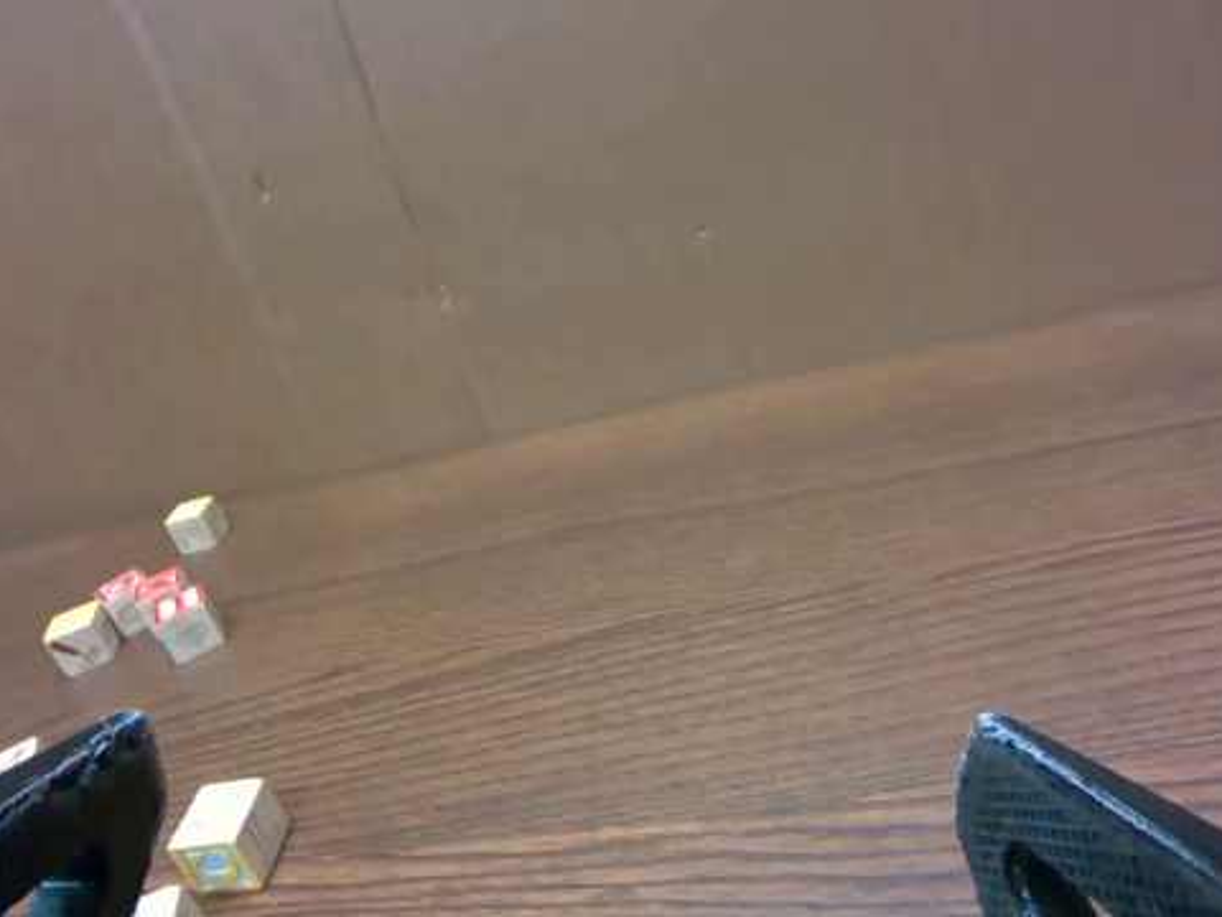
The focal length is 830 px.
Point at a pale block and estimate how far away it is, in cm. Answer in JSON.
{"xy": [80, 638], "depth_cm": 50.6}
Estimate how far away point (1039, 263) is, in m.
0.55
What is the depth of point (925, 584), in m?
0.37
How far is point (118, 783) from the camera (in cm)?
8.6
